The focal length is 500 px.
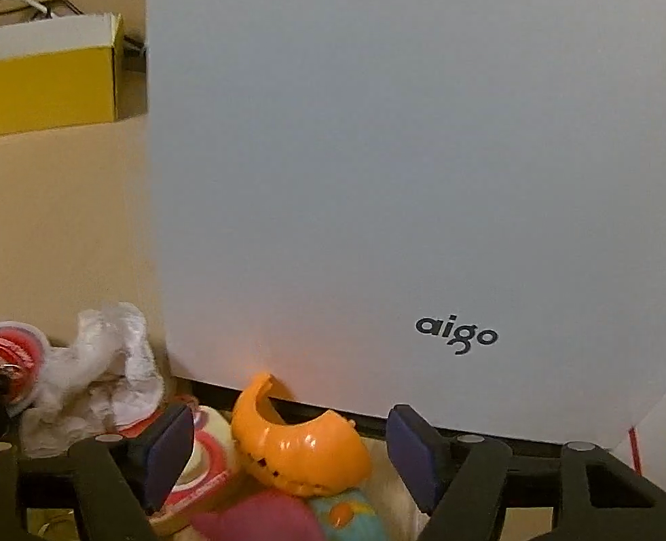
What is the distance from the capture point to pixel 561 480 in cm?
7.4

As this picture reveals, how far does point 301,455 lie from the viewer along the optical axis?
0.633ft

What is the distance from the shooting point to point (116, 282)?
0.321m

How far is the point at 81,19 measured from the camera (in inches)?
18.65

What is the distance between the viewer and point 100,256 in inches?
13.31

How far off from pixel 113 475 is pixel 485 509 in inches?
2.38

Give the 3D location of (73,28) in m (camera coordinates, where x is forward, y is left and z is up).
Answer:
(0.478, 0.291, 0.285)

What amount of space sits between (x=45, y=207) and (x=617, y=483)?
0.427 metres

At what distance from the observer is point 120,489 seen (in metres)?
0.070

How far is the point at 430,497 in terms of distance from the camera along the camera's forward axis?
0.090 m

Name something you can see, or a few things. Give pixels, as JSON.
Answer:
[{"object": "white aigo case", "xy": [418, 108]}, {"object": "orange pumpkin shell", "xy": [303, 444]}]

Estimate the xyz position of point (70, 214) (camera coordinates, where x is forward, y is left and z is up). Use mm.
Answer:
(371, 212, 48)

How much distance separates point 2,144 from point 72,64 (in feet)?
0.382

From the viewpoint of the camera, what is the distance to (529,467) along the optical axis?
3.23 inches

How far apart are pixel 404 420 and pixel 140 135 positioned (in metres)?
0.457
